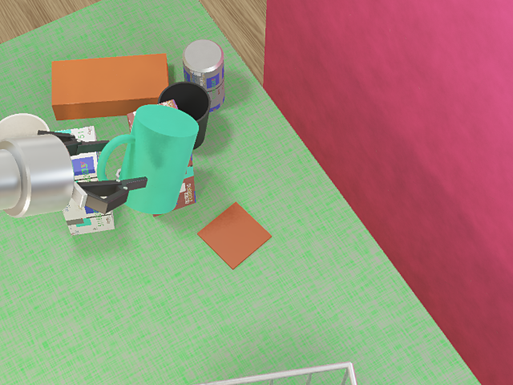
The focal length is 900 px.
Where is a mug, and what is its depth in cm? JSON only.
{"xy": [155, 156], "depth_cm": 101.7}
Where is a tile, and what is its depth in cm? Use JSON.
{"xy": [234, 235], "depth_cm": 139.7}
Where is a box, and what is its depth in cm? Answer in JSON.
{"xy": [107, 85], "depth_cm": 147.7}
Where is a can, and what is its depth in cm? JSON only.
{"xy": [206, 69], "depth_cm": 140.5}
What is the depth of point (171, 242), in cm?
139.3
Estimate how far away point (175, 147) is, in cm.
101.6
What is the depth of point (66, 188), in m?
0.94
